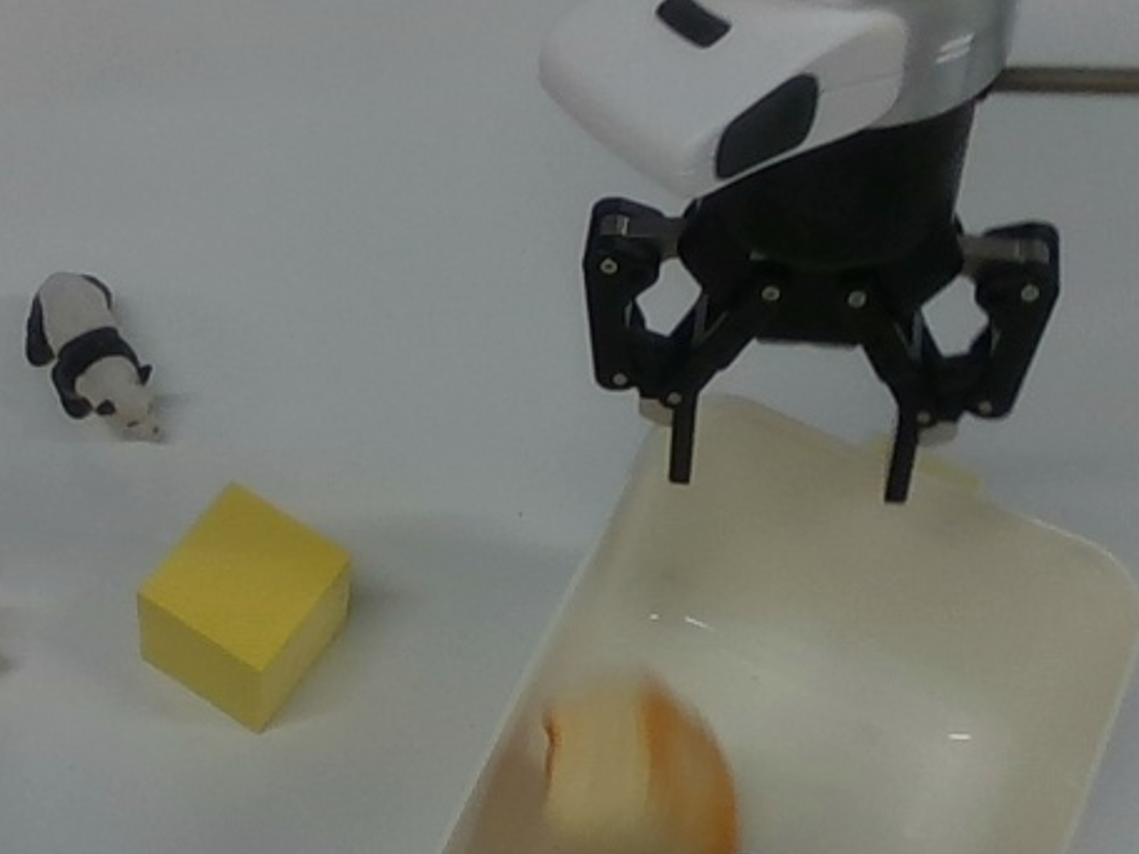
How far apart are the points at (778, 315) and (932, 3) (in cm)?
13.9
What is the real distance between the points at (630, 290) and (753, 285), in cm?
4.0
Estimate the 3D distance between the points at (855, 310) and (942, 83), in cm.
9.7
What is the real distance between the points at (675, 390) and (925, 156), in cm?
12.8
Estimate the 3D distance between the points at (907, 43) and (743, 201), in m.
0.08
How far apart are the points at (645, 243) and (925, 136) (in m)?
0.10
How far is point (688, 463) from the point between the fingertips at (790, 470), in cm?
3.7
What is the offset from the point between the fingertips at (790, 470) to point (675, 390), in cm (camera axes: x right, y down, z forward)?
-4.5, -2.2, -3.5
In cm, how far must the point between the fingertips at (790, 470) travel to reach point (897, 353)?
7.9
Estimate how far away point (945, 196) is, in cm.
63.5
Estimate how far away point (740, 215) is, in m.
0.64
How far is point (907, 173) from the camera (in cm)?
61.6
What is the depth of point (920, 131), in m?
0.61
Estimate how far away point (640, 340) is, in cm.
72.3
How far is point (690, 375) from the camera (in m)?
0.71
